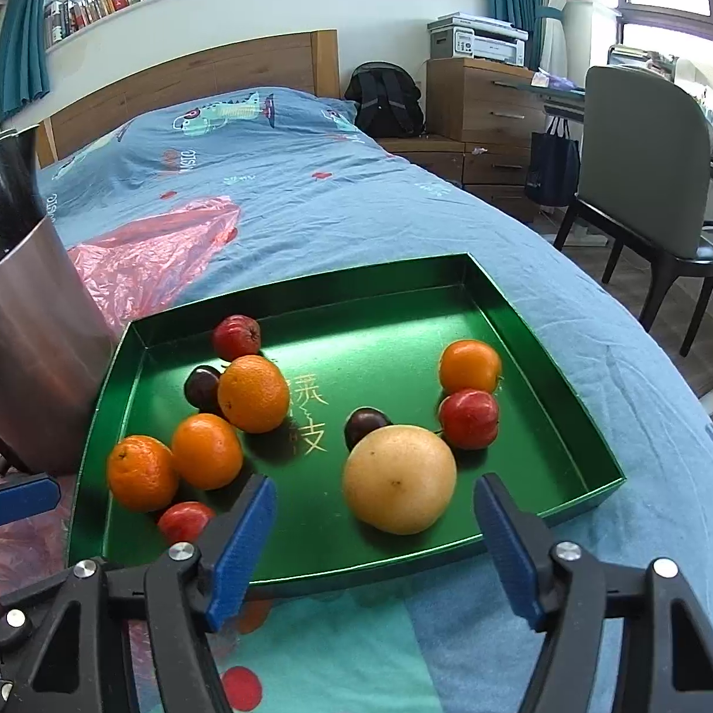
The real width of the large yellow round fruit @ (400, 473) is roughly 0.050 meters.
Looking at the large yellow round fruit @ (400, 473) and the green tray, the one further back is the green tray.
